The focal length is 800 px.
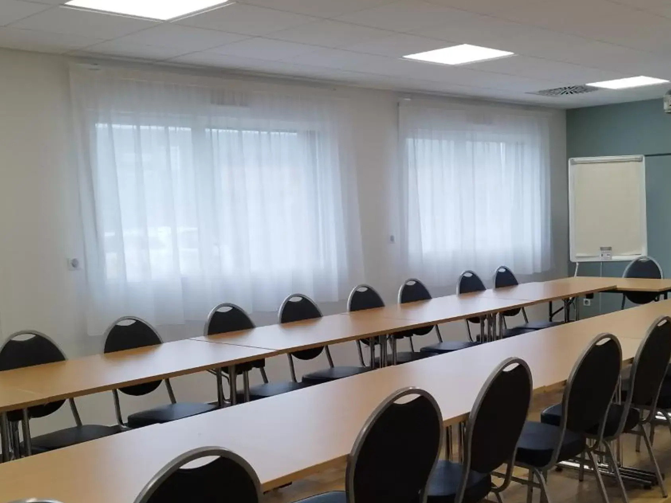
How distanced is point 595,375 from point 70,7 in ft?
10.6

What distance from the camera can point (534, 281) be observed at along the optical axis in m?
9.21

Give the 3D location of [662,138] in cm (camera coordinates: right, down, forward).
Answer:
(366, -126, 877)

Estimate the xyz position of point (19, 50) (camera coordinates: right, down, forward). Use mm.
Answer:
(-2038, -1295, 5444)

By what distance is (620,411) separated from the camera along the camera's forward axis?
3567mm

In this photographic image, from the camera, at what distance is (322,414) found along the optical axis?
9.71 ft

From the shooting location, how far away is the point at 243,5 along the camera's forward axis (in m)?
4.40

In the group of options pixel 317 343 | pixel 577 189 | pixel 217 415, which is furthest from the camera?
pixel 577 189

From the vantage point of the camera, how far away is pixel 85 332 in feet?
18.7

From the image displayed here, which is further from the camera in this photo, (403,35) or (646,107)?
(646,107)

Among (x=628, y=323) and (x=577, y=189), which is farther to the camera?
(x=577, y=189)

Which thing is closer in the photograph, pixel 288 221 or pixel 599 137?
pixel 288 221

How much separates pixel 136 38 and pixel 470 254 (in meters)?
4.35

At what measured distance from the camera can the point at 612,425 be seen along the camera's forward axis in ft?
11.6

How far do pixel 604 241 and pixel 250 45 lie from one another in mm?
5005

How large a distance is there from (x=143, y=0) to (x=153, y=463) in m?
2.75

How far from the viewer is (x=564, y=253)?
9708 millimetres

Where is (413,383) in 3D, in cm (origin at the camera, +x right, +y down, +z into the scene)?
(33, 57, 337)

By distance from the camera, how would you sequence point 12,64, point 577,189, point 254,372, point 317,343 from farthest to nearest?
1. point 577,189
2. point 254,372
3. point 12,64
4. point 317,343

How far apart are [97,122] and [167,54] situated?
0.68 m

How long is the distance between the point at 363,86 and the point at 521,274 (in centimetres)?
302

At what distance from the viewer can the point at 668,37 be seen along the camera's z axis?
5.37 meters

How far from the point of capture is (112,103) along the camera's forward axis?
19.0ft
